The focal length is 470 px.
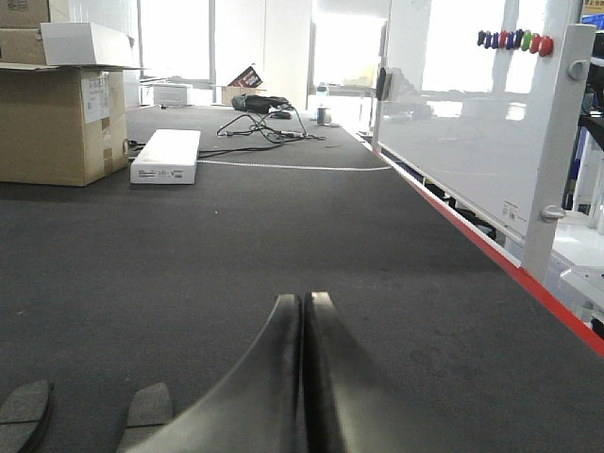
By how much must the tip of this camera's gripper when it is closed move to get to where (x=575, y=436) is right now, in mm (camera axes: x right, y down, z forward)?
(217, 150, 252)

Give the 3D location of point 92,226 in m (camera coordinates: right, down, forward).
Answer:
(-0.350, 0.025, 0.783)

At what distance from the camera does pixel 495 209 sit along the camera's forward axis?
83.8 centimetres

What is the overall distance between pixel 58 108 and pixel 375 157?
3.178 ft

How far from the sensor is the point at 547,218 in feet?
2.220

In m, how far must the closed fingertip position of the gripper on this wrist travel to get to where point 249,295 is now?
0.465

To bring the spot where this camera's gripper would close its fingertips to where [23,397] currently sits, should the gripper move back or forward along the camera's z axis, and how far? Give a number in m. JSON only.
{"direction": "forward", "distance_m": 0.248}

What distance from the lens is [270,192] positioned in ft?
3.494

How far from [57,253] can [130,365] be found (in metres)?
0.315

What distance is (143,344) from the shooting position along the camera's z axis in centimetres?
46.5

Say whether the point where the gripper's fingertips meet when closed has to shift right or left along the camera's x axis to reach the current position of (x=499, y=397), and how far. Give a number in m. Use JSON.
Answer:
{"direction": "right", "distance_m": 0.175}

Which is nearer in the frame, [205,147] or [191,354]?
[191,354]

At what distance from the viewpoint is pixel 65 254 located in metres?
0.666

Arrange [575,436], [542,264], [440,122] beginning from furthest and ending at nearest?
[440,122]
[542,264]
[575,436]

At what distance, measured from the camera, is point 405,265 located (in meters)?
0.691

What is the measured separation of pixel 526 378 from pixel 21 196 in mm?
923

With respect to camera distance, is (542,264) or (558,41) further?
(542,264)

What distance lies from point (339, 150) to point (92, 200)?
956 millimetres

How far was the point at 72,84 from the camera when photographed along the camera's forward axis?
37.12 inches

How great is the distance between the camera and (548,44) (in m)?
0.669

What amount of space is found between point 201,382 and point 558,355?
1.176ft

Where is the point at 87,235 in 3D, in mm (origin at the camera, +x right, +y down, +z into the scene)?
(-340, 39, 744)

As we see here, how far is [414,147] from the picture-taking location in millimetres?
1340

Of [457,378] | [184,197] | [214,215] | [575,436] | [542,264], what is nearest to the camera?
[575,436]

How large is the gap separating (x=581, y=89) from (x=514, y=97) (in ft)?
0.498

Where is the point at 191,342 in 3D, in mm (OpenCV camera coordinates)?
(-112, 133, 472)

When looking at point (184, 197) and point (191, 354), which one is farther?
point (184, 197)
